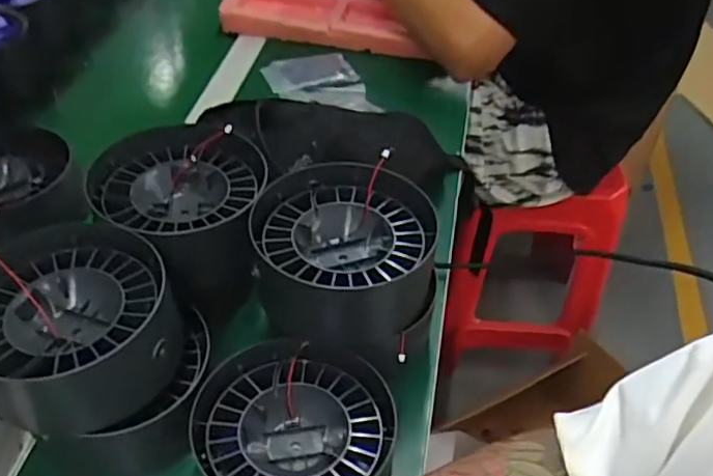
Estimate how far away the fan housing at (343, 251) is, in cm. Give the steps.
Edges: (373, 166), (373, 362)
Physical size ≈ 15.2 cm
Size in the image = 362 - 166 = 196 px
Focal length ≈ 630 px
Depth = focal length × physical size / size in the image = 630 × 15.2 / 196 = 48.9 cm
